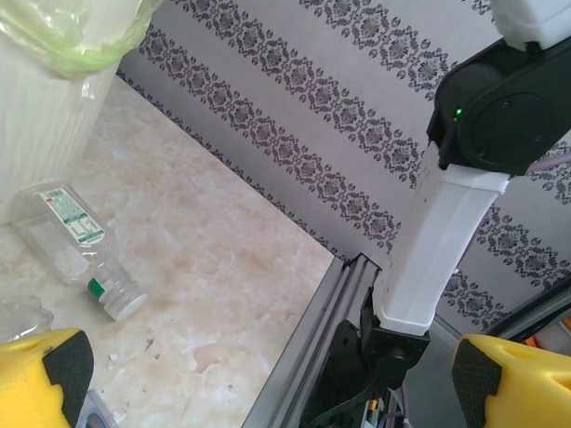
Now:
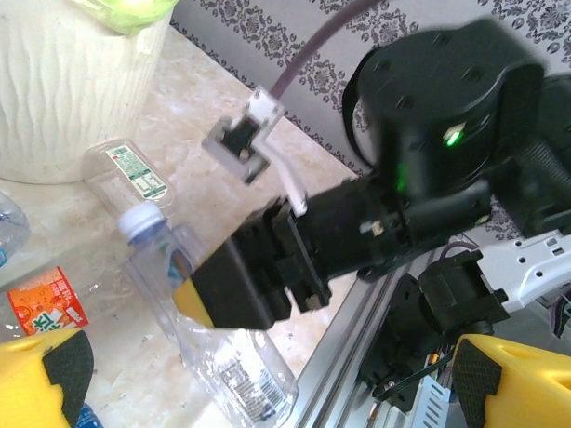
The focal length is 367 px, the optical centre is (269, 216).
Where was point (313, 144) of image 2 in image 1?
[255, 194]
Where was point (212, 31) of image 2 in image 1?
[158, 83]
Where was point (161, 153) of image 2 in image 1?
[100, 197]
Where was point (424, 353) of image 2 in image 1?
[364, 399]
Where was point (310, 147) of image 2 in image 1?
[251, 197]
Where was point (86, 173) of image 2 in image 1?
[15, 216]
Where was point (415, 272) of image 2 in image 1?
[353, 317]
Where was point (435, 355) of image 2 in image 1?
[374, 402]
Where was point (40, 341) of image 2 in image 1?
on the gripper
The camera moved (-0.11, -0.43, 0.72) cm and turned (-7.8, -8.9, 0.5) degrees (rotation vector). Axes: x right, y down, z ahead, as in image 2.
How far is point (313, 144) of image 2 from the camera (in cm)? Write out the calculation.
Same point in image 1: (255, 194)
Lens distortion: small
With the camera's turn undone = (255, 194) rotated by (7.8, 8.9, -0.5) degrees = (312, 143)
Disparity in x = 312 - 313 = -1 px, too small to triangulate
Estimated depth ≈ 68.2 cm
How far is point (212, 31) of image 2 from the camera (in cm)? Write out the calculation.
Same point in image 1: (158, 83)
Lens distortion: small
With the camera's turn undone = (158, 83) rotated by (7.8, 8.9, -0.5) degrees = (212, 30)
Disparity in y = 30 - 31 = -1 px, too small to triangulate
Estimated depth ≈ 78.0 cm
